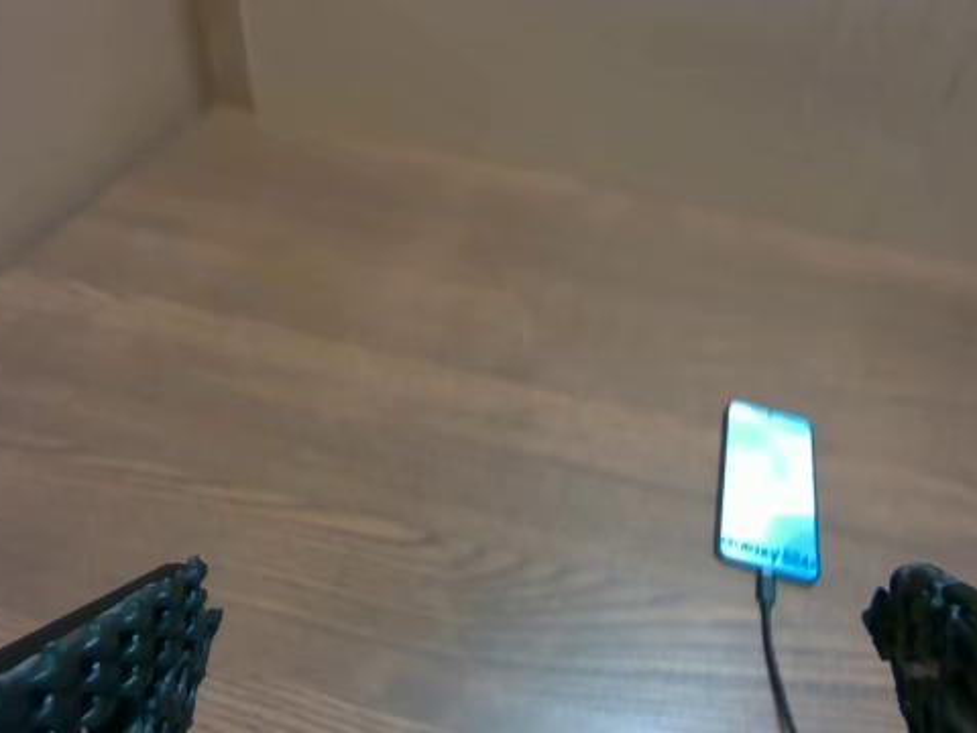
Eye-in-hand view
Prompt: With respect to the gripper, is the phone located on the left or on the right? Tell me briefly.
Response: Easy: right.

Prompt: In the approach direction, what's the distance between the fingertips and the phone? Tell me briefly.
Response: 31 cm in the pointing direction.

